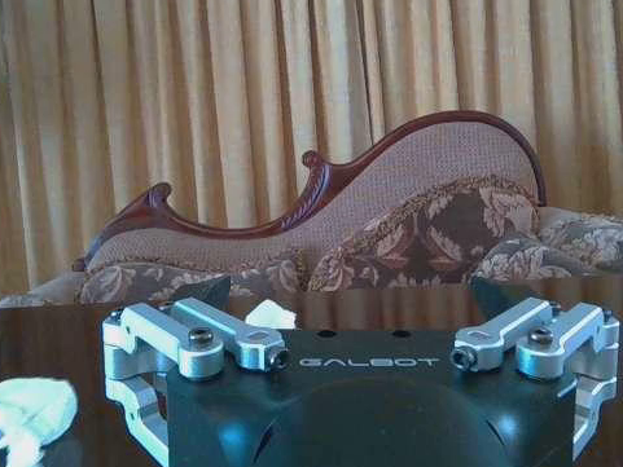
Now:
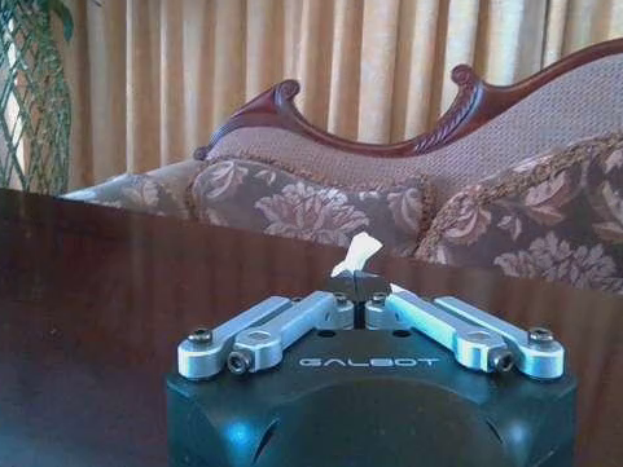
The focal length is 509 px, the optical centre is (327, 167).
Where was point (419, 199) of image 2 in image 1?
[293, 268]
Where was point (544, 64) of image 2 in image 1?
[374, 140]
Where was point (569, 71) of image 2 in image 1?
[392, 145]
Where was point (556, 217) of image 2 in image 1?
[402, 261]
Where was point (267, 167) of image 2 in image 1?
[153, 265]
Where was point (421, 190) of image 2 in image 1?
[294, 260]
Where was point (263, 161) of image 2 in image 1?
[147, 260]
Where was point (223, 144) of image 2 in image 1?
[104, 251]
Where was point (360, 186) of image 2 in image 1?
[241, 267]
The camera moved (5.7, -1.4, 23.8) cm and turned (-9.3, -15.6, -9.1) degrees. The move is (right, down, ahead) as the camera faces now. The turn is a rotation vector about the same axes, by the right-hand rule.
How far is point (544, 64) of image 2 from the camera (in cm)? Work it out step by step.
In image 1: (374, 140)
Lens distortion: small
Corrected for the turn = (374, 140) rotated by (9.3, 15.6, 9.1) degrees = (535, 71)
Disparity in x = 535 − 544 = -9 px, too small to triangulate
Estimated depth ≈ 187.2 cm
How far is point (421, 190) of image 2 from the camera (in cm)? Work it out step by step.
In image 1: (294, 260)
Lens distortion: small
Corrected for the turn = (294, 260) rotated by (9.3, 15.6, 9.1) degrees = (425, 182)
Disparity in y = 182 − 190 = -8 px, too small to triangulate
Estimated depth ≈ 140.7 cm
